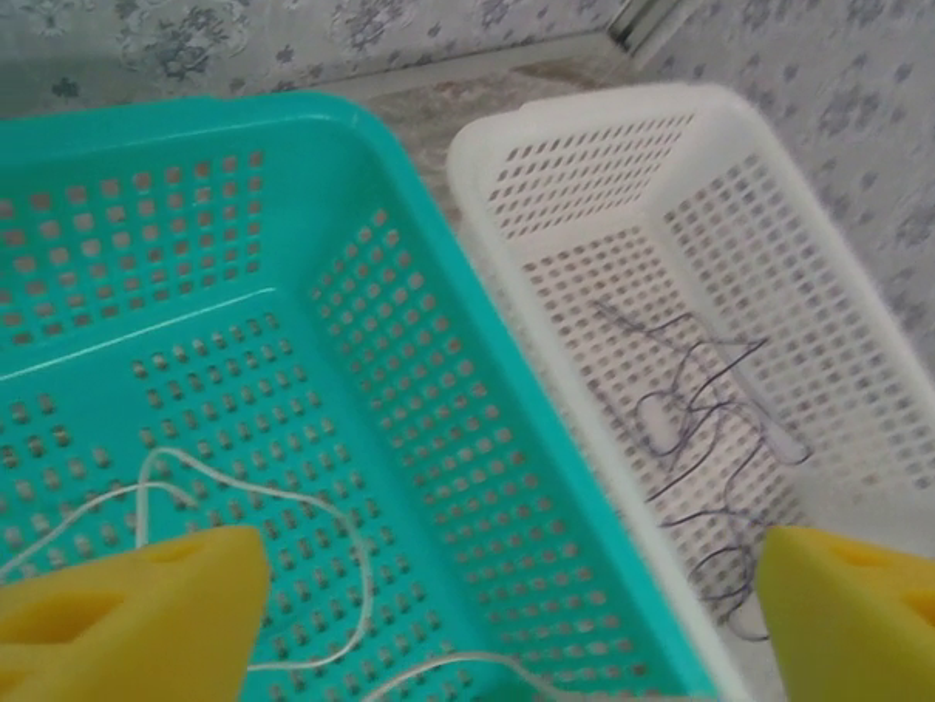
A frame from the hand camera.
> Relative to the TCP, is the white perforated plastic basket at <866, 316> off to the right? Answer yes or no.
yes
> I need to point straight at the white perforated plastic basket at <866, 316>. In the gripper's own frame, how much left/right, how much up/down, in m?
0.231 meters to the right / 0.087 meters down
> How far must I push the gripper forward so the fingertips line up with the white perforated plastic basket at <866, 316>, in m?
0.290 meters
